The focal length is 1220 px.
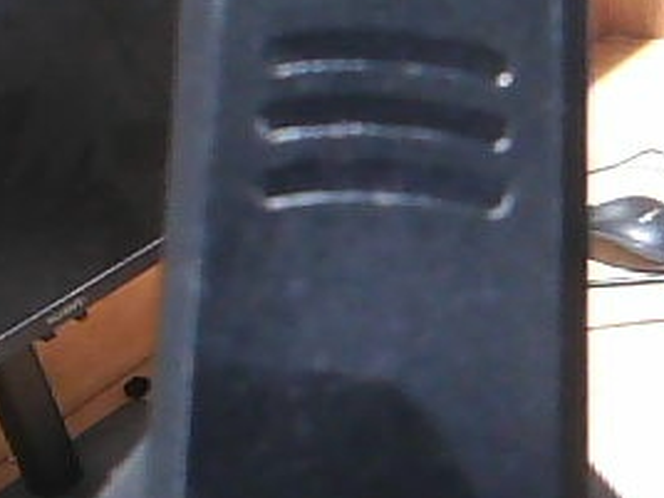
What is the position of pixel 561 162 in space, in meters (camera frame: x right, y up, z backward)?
(0.016, 0.006, -0.088)

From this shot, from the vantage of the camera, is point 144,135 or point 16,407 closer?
point 144,135

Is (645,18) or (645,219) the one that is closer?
(645,219)

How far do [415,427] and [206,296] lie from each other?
0.017 meters

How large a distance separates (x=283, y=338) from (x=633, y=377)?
702 millimetres

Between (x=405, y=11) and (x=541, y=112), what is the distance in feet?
0.041

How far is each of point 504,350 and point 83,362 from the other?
2.781 ft

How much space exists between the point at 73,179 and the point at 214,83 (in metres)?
0.593

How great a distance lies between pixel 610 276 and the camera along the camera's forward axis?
2.835 ft

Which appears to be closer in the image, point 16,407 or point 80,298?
point 80,298

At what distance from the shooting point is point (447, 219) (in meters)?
0.086

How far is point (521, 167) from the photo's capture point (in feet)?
0.286

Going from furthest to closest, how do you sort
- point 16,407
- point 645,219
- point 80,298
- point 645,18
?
point 645,18
point 645,219
point 16,407
point 80,298

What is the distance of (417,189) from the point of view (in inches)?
3.41

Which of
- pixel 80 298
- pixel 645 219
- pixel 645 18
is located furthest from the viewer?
pixel 645 18

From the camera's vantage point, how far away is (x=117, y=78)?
2.221ft

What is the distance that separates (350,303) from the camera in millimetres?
84

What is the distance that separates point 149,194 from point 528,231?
63.0 cm

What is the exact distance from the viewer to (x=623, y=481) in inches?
26.48

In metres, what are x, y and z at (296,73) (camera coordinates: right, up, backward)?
(-0.003, 0.013, -0.088)

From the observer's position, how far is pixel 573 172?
8.9 centimetres

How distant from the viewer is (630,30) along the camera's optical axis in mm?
1267

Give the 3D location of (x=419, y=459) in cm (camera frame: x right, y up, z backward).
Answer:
(0.6, -1.4, -8.2)
